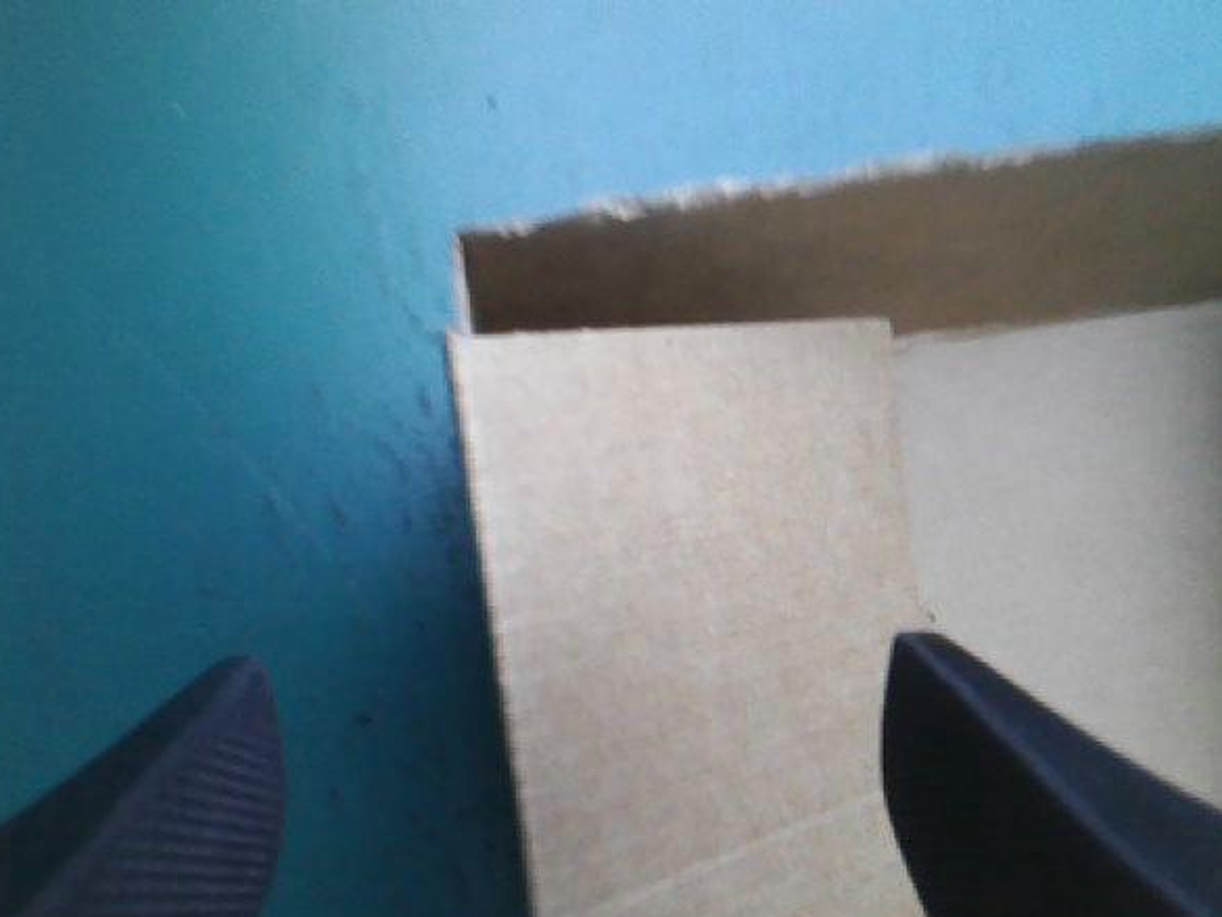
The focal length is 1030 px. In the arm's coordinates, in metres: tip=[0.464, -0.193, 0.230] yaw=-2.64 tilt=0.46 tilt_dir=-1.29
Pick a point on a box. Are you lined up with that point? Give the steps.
Box: at (780, 427)
Going straight down, the gripper lands at: (553, 676)
Offset right in the image ≈ 0.047 m
Offset up in the image ≈ 0.042 m
Image right, in the arm's axes = (cos(yaw), sin(yaw)) = (cos(-2.64), sin(-2.64)) = (-0.877, -0.481)
Image up, in the arm's axes = (-sin(yaw), cos(yaw)) = (0.481, -0.877)
Move = offset right × image right + offset up × image up = 0.047 × (-0.877, -0.481) + 0.042 × (0.481, -0.877) = (-0.021, -0.059) m
Goal = tip + move = (0.464, -0.193) + (-0.021, -0.059) = (0.443, -0.252) m
Length of the move = √((-0.021)² + (-0.059)²) = 0.063 m
Lined up (within 0.02 m)? 0.063 ≥ 0.02, so no
